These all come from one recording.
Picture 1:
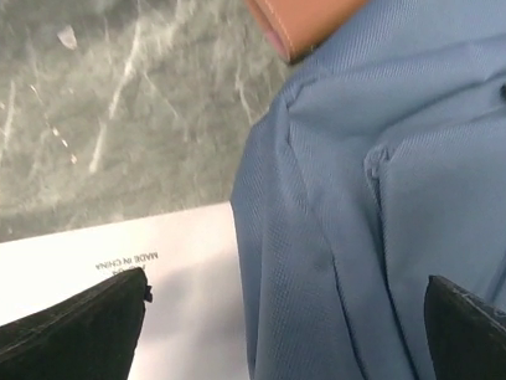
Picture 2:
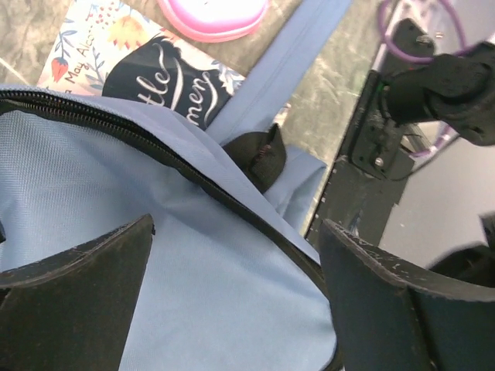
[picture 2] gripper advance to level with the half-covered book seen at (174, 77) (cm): 15.0
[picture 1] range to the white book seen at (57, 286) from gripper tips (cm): 10.1
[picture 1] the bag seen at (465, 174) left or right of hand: right
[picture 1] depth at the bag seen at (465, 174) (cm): 18.8
